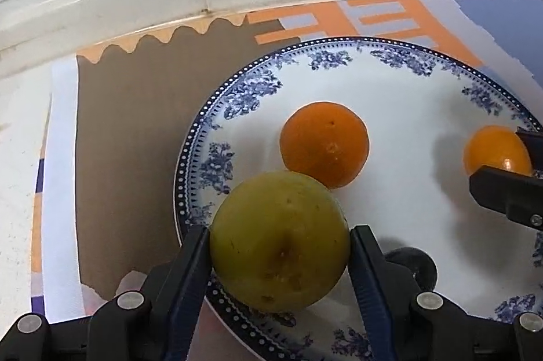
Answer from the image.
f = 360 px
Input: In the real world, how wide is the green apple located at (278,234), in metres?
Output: 0.042 m
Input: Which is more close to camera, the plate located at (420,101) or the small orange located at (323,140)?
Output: The small orange
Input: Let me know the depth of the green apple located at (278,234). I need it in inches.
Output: 3.7 in
